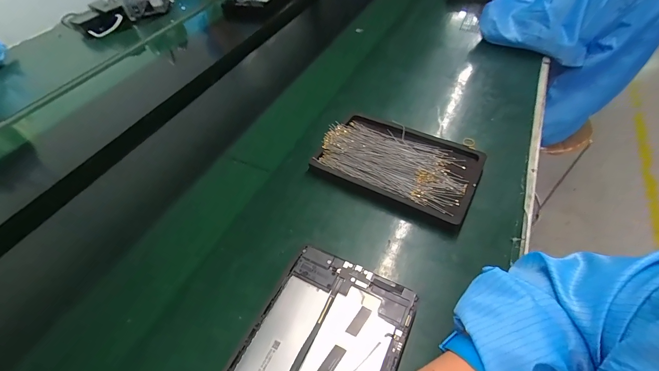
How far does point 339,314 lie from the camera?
1.130 ft

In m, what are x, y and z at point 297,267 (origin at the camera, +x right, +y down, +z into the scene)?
(-0.040, 0.102, 0.381)

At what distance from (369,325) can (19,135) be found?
1.330 metres

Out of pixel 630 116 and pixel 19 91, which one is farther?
pixel 630 116

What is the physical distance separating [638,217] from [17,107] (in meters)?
2.229

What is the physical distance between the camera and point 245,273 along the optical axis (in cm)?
42.3

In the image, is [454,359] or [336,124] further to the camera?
[336,124]

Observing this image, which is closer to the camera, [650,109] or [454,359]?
[454,359]

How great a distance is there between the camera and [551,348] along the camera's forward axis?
0.242 m

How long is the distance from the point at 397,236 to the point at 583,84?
0.653m

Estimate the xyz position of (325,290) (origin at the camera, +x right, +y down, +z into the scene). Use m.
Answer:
(-0.005, 0.123, 0.363)

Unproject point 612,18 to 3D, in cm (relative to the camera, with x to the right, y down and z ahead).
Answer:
(55.7, -32.9, 60.5)

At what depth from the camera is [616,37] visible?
629mm

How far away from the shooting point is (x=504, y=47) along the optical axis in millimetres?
700

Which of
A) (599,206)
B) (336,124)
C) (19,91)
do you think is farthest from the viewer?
(599,206)

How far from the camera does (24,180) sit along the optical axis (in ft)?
3.493

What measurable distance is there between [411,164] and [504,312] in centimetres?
26.7

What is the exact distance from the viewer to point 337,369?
0.310m

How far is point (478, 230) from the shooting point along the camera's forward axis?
0.425 metres

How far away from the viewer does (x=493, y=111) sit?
580 millimetres

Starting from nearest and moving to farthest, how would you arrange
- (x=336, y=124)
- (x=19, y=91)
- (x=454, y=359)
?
(x=454, y=359) < (x=336, y=124) < (x=19, y=91)

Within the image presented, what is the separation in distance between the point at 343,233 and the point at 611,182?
1409 mm

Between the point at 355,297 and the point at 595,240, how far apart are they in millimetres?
1340
